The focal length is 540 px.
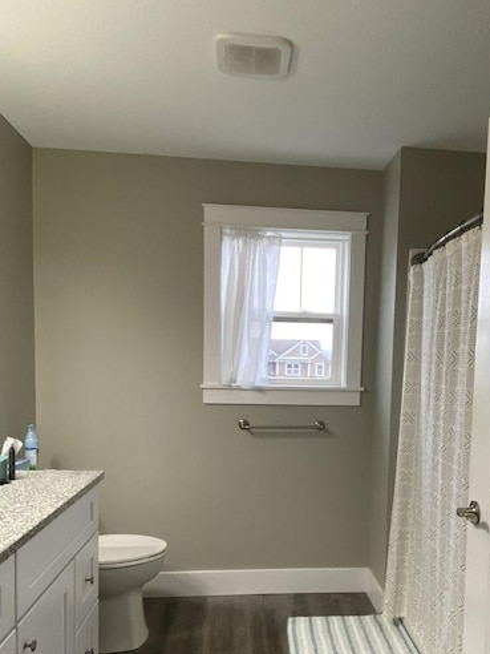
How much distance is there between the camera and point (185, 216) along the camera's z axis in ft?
9.91

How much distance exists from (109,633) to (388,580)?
1.35m

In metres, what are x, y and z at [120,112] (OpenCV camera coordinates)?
(-0.52, -0.90, 2.55)

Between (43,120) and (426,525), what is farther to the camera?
(43,120)

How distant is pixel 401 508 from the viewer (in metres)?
2.46

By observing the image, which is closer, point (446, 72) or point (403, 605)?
point (446, 72)

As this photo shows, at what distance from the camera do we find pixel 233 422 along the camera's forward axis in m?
2.96

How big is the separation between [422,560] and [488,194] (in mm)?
1596

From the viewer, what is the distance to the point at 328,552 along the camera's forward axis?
2917mm

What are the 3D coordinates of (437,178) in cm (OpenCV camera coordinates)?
(97, -72, 273)

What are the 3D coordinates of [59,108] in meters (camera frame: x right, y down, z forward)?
(-0.78, -0.91, 2.55)

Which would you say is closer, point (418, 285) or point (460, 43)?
point (460, 43)

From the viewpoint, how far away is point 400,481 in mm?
2466

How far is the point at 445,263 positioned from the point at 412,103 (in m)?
0.67

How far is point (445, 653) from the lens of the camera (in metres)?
1.89

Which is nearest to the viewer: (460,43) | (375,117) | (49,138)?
(460,43)

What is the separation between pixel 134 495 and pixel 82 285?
116cm

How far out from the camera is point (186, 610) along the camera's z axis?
2713 mm

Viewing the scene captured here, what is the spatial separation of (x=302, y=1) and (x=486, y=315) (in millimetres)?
1088

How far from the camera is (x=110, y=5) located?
1.83 meters

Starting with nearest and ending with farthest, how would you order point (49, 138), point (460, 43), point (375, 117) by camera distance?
1. point (460, 43)
2. point (375, 117)
3. point (49, 138)

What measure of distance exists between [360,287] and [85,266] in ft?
4.85

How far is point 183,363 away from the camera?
2980 mm
